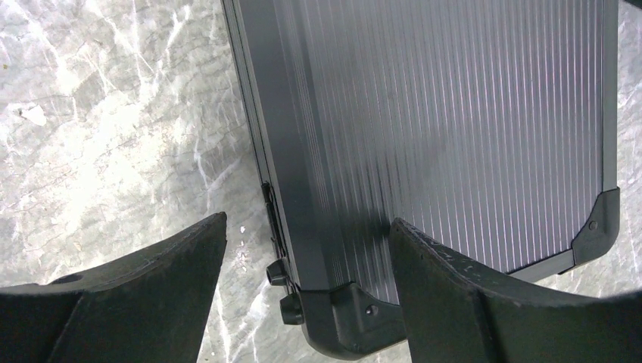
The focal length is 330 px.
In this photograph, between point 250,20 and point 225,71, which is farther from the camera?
point 225,71

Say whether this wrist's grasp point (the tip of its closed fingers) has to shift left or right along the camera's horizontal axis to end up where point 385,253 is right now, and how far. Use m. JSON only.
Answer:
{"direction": "right", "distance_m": 0.037}

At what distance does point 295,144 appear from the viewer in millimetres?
132

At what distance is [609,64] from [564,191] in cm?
7.5

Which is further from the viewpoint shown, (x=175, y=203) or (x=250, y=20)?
(x=175, y=203)

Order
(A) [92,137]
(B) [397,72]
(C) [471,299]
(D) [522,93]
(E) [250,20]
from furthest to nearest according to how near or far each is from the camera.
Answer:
1. (A) [92,137]
2. (D) [522,93]
3. (B) [397,72]
4. (E) [250,20]
5. (C) [471,299]

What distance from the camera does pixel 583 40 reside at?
17.2 cm

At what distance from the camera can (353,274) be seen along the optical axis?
15.0cm

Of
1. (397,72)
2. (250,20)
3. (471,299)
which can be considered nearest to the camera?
(471,299)

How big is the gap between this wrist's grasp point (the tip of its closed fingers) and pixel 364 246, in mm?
29

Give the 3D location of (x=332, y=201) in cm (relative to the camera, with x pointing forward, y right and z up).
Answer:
(14.1, 0.5, -0.8)

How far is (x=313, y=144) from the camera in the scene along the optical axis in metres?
0.135

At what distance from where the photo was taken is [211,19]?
20.3 centimetres

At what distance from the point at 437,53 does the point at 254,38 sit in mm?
82

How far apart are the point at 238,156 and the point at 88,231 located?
103 millimetres

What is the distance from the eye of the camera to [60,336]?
56mm

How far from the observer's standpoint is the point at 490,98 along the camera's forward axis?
0.160 metres

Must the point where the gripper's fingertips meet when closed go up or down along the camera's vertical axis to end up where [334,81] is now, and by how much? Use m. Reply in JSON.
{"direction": "up", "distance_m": 0.059}

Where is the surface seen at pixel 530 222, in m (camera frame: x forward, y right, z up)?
(0.180, 0.117, -0.022)

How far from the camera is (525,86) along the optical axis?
0.165 meters

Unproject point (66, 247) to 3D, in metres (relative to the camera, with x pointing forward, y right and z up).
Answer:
(0.197, -0.155, -0.039)

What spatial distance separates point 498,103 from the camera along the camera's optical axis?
0.162m

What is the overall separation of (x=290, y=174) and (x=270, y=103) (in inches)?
1.13

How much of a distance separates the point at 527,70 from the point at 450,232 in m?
0.091

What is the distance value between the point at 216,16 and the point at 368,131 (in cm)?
13.5

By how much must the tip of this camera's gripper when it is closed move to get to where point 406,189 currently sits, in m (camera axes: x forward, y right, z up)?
(0.003, 0.046, 0.015)

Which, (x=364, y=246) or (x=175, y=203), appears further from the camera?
(x=175, y=203)
